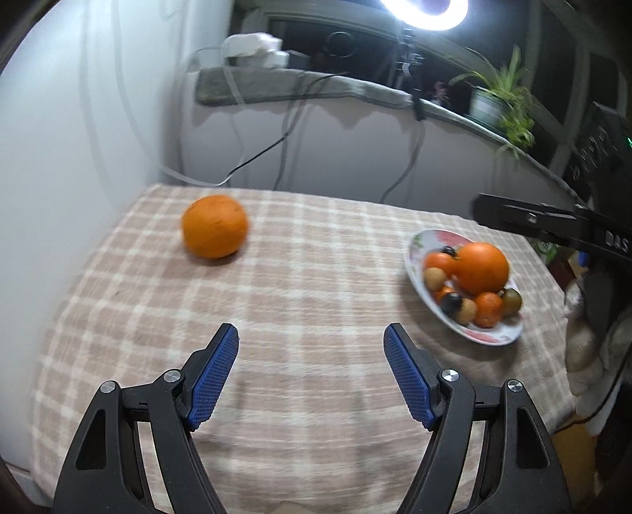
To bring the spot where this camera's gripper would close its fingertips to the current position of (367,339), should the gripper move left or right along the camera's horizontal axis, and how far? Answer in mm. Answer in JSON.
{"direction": "right", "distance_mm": 49}

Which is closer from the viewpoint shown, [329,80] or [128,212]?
[128,212]

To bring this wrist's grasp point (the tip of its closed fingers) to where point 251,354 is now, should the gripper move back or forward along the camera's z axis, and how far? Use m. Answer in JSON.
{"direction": "forward", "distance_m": 0.043}

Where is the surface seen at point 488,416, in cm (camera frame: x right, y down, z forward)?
(6.1, 5.2, 5.4)

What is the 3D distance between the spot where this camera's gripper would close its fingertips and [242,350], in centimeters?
7.6

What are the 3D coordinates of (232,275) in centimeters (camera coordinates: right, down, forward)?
(-7.8, 1.2, 23.1)

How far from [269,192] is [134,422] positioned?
1.112 ft

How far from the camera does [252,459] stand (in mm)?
116

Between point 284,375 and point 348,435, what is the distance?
65 millimetres

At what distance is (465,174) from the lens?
0.498 meters

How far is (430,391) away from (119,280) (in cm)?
27.6

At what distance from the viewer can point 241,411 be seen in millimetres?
140

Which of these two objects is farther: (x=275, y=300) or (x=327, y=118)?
(x=327, y=118)

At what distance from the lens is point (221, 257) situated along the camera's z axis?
0.235m

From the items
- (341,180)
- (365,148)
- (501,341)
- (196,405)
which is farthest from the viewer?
(341,180)

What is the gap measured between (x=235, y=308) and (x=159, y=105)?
15.59 inches

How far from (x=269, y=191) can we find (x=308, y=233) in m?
0.112

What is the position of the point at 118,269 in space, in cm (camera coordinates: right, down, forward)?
(-21.3, 0.7, 20.6)

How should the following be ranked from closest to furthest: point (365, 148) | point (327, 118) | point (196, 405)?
point (196, 405) → point (327, 118) → point (365, 148)

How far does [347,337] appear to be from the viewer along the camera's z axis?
0.199 meters

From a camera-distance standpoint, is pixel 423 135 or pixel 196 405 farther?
pixel 423 135

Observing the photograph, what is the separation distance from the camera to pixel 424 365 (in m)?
0.079

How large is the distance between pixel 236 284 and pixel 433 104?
50.8cm

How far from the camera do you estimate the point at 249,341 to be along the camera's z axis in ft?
0.596

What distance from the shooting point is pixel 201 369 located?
0.078m

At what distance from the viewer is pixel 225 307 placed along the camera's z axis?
20.2 centimetres

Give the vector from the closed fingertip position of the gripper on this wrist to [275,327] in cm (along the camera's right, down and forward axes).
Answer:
(-2.9, 1.9, 6.6)
